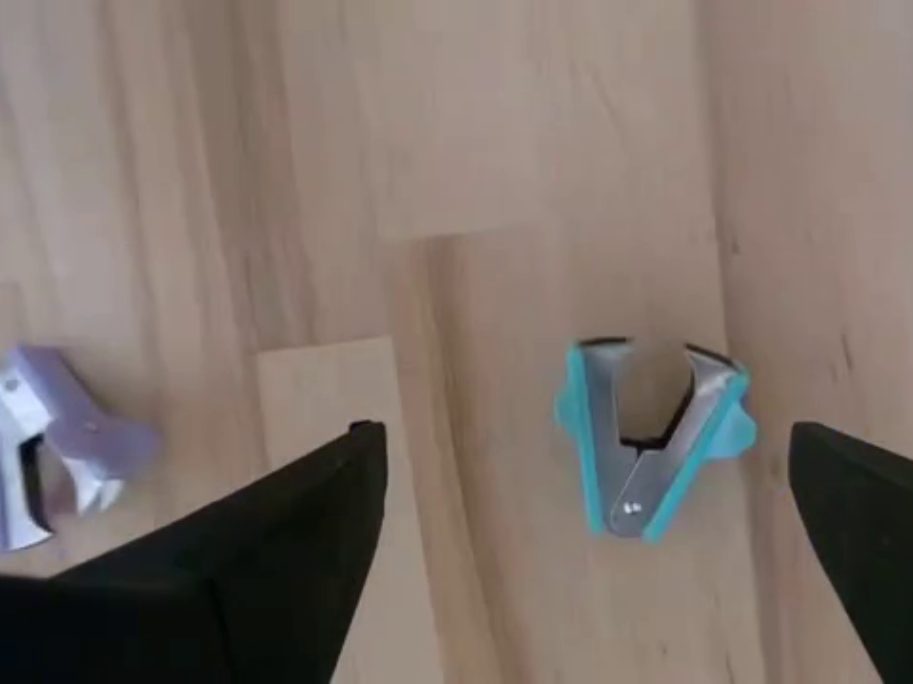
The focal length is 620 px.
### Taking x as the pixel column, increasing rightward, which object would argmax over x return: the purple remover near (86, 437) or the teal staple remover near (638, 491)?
the teal staple remover

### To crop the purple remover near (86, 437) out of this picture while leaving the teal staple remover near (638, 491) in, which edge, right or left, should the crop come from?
left

